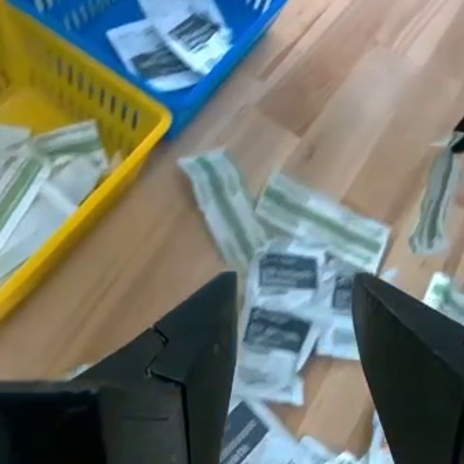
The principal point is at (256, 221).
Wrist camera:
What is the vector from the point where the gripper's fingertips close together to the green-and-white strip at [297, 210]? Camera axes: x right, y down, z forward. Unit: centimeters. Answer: (1.6, -2.5, 16.7)
